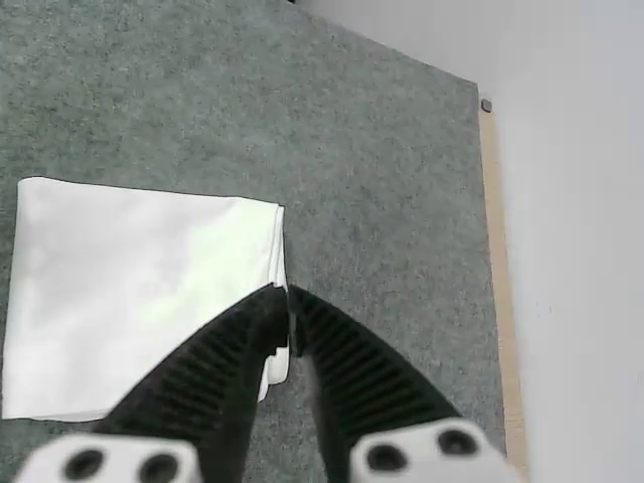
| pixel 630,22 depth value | 16.2 inches |
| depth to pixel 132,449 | 2.9 inches |
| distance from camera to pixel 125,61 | 13.5 inches |
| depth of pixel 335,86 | 17.1 inches |
